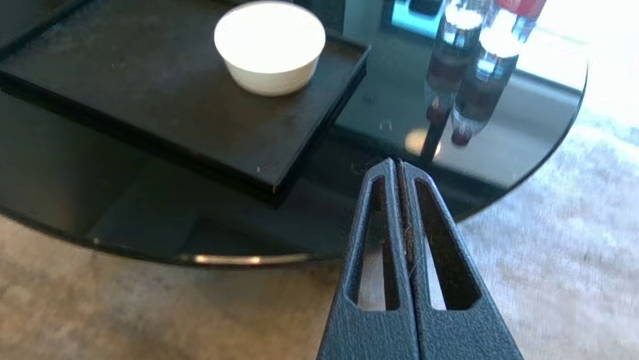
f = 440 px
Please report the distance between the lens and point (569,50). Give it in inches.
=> ~22.5 in.
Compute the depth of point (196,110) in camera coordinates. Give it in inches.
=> ~18.5 in.
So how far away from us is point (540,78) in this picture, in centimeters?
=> ~53.8 cm.
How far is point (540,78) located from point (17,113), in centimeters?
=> ~59.4 cm.
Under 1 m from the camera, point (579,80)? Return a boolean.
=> True
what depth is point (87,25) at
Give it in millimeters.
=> ~547 mm.
